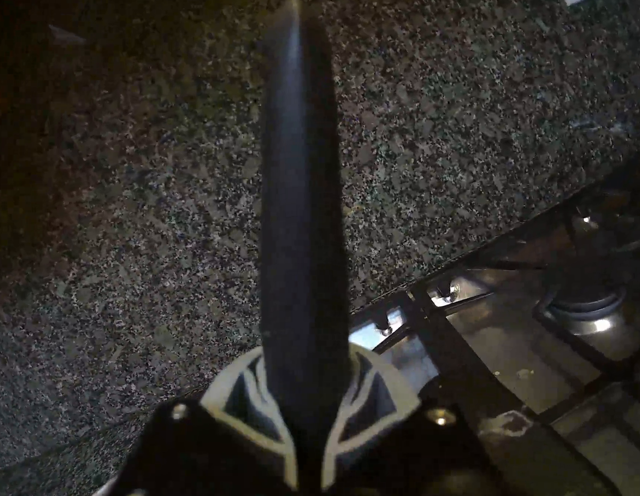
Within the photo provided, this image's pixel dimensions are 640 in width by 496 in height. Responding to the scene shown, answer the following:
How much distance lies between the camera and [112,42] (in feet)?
1.241

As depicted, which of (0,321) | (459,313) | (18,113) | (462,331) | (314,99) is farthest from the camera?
(0,321)

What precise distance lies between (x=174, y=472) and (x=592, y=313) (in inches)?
13.77

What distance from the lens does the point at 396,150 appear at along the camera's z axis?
45.2 centimetres

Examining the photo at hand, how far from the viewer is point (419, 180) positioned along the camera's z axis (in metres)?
0.466

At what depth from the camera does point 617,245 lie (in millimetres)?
326

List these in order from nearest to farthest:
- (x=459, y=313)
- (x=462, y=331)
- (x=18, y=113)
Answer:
(x=462, y=331) → (x=459, y=313) → (x=18, y=113)

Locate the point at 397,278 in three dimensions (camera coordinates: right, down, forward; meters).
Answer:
(0.107, 0.042, 0.500)

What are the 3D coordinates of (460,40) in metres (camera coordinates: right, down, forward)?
(0.177, -0.258, 0.423)

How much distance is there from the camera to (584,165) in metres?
0.486

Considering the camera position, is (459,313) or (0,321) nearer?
(459,313)

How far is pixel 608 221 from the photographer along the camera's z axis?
1.198 ft

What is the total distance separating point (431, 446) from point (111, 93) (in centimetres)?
47.9

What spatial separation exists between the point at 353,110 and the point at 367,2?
12.9cm

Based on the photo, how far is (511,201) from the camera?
488 mm

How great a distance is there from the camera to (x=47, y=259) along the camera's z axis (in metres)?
0.438

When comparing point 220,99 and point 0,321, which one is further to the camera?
point 0,321

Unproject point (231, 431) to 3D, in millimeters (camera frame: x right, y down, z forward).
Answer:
(-19, 39, 73)

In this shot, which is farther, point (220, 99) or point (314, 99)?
point (220, 99)

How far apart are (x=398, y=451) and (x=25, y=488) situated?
0.698 metres

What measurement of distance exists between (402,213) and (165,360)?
39.0 cm

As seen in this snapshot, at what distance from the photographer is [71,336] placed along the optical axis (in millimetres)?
471

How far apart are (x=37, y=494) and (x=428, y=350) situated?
0.588 m
